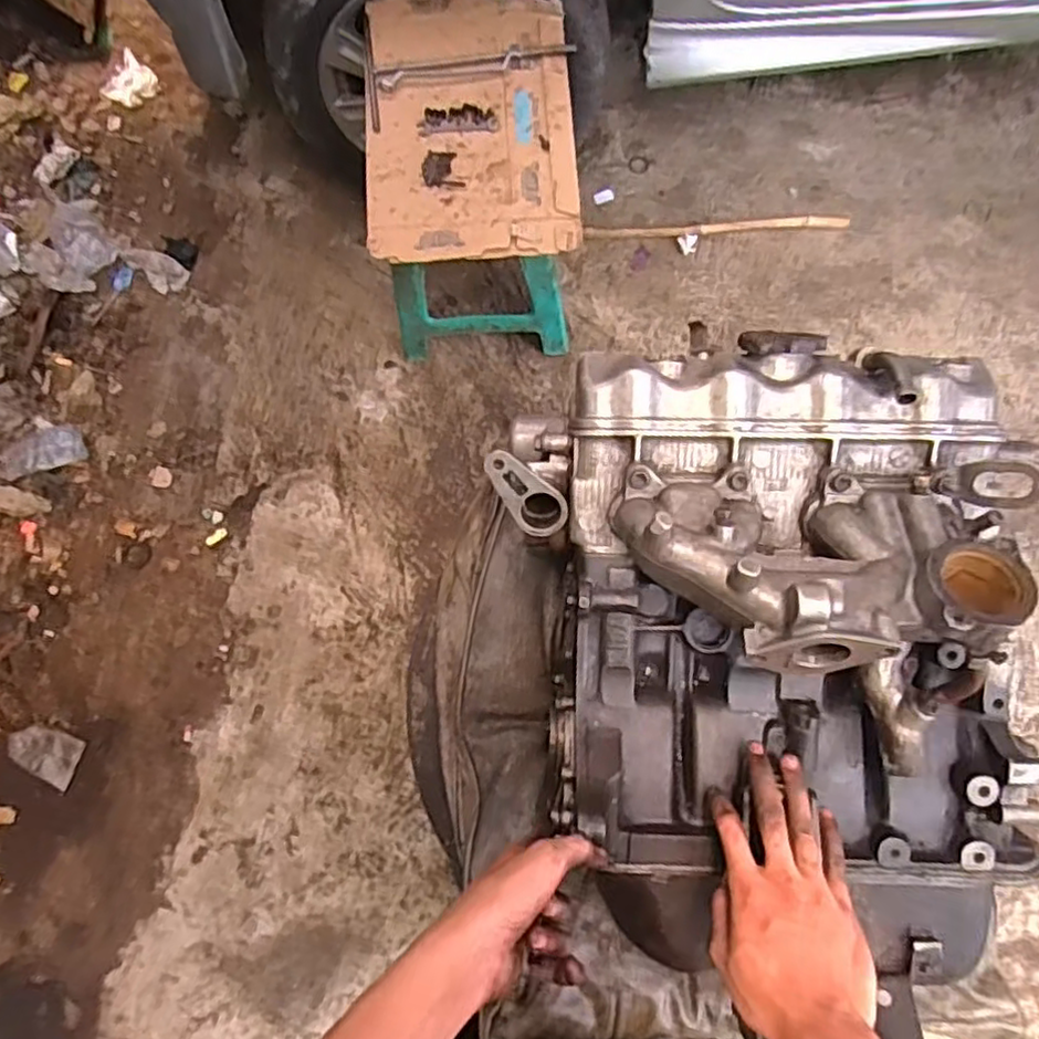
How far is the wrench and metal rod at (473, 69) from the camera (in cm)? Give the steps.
Edges: (375, 82), (576, 49)
True span ~ 29.2 cm
Apparent span = sqrt((576 - 375)**2 + (82 - 49)**2) = 204 px
Focal length ~ 730 px
Depth = focal length * true span / apparent span = 730 * 29.2 / 204 = 104.5 cm
